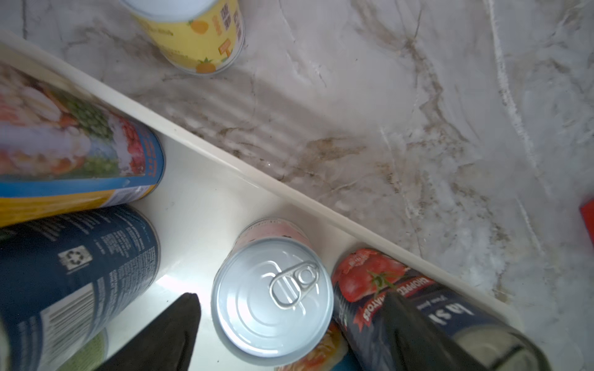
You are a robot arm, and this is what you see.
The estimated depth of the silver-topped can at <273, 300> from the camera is 5.0 inches.
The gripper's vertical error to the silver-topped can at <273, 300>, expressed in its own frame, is 1.1 inches down.
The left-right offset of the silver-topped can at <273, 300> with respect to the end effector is 0.5 inches left.
